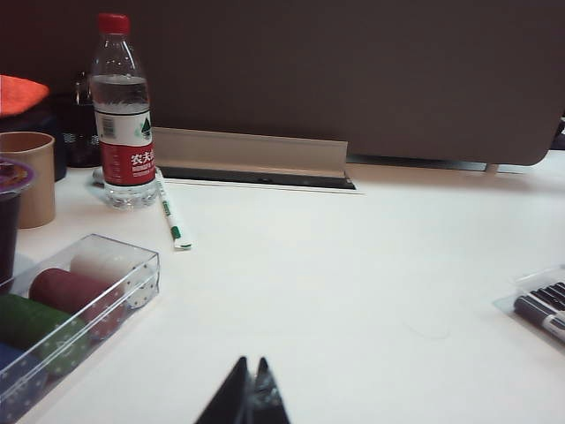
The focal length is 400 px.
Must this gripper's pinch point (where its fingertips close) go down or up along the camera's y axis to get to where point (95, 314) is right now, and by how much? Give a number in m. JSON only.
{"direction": "down", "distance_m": 0.037}

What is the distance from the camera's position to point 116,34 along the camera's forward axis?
17.77 inches

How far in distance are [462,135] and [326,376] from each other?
0.609m

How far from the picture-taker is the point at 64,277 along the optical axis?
314 mm

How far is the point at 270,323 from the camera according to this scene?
0.354 metres

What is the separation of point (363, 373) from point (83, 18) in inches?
24.94

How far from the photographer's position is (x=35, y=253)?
16.49 inches

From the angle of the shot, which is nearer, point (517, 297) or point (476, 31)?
point (517, 297)

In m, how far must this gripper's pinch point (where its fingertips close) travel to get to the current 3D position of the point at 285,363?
0.234

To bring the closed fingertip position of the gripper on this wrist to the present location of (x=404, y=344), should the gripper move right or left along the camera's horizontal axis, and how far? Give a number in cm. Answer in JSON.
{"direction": "right", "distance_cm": 10.8}

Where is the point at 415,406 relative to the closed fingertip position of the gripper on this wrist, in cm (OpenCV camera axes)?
(10.0, 10.2, 19.6)

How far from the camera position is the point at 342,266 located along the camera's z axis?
45.3 centimetres

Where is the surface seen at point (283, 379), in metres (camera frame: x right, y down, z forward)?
(-0.005, 0.125, 0.301)

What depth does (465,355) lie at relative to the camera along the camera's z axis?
1.127ft

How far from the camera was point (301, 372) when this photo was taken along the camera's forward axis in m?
0.309

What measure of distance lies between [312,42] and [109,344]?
53.9 cm

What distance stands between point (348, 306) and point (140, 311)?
19.0 centimetres

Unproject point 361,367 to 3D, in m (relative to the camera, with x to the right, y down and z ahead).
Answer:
(0.057, 0.123, 0.320)

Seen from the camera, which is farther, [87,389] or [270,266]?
[270,266]

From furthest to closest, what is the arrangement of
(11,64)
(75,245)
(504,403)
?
1. (11,64)
2. (75,245)
3. (504,403)

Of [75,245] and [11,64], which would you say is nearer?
[75,245]

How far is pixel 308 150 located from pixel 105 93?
0.366m

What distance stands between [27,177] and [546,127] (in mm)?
839

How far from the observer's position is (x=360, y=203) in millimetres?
624

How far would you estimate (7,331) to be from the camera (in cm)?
26.8

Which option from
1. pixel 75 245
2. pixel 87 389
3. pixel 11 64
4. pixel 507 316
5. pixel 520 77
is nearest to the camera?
pixel 87 389

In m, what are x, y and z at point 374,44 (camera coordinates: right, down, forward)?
(0.140, -0.278, 0.663)
